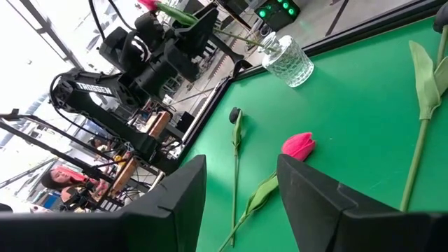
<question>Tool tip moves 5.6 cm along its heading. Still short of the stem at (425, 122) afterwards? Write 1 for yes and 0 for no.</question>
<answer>1</answer>
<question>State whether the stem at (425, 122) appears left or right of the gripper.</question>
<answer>Right</answer>
